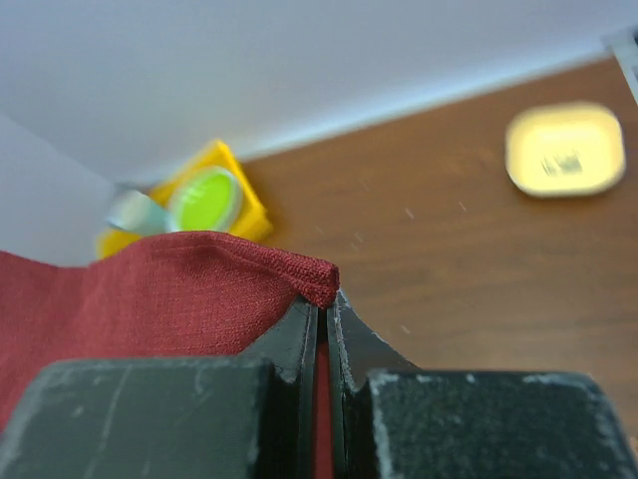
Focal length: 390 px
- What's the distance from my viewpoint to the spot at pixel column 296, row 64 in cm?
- 70.5 centimeters.
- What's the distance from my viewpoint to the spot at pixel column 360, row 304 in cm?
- 62.6 centimeters.
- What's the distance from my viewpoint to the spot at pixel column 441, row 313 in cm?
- 56.9 centimeters.
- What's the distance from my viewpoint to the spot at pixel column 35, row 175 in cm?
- 87.4 centimeters.
